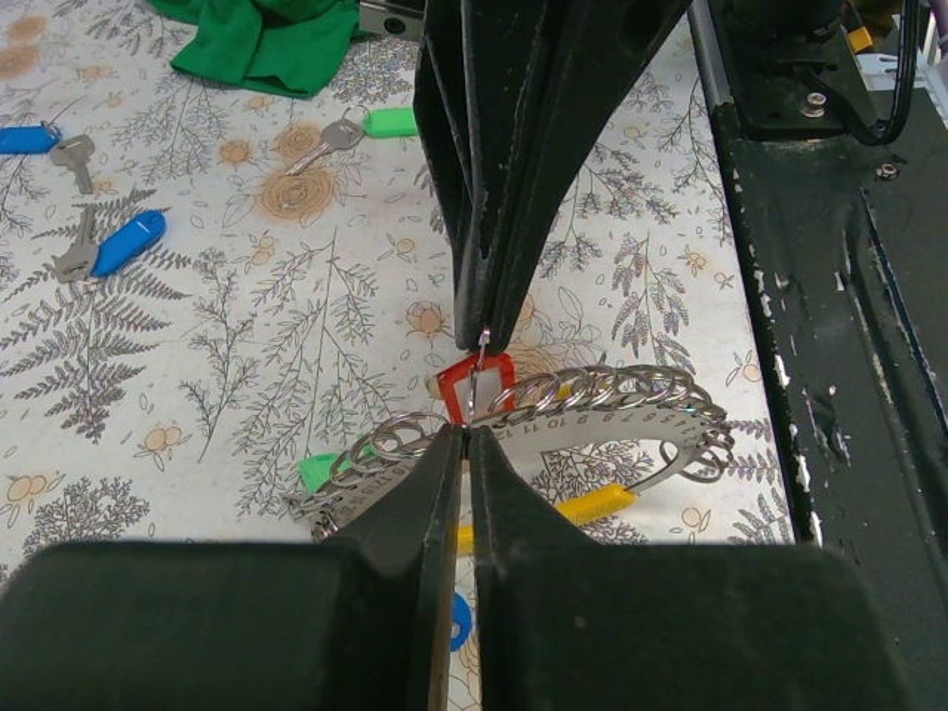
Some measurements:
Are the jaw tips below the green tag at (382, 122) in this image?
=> yes
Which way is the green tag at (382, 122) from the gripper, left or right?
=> left
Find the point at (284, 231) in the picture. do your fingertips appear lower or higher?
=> lower
